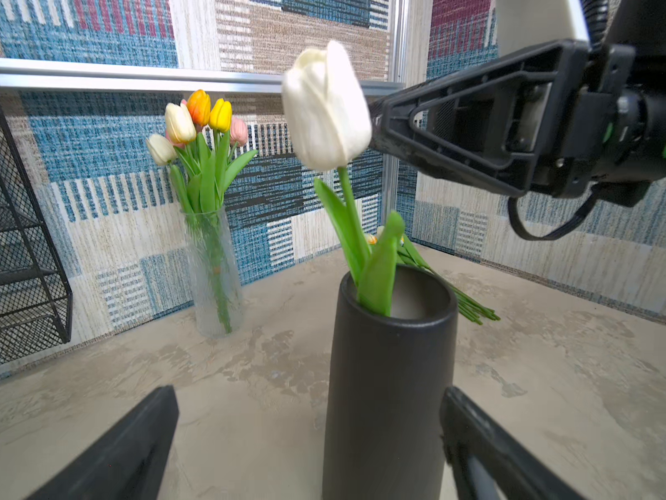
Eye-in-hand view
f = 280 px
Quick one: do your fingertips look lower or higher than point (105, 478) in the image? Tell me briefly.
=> The fingertips are higher in the image.
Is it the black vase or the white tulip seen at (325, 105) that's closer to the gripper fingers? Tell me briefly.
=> The answer is the black vase.
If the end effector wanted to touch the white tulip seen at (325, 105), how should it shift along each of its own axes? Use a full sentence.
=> Go 0.9 cm to the right, 8.3 cm up and 5.7 cm forward.
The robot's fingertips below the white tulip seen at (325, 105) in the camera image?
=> Yes.
